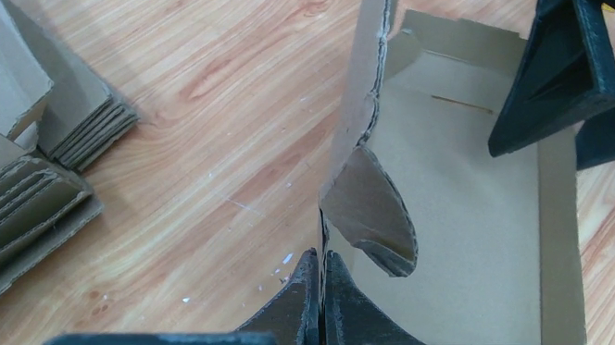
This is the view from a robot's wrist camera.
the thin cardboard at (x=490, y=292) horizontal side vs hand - Right
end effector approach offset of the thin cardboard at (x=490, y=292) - 1.7 inches
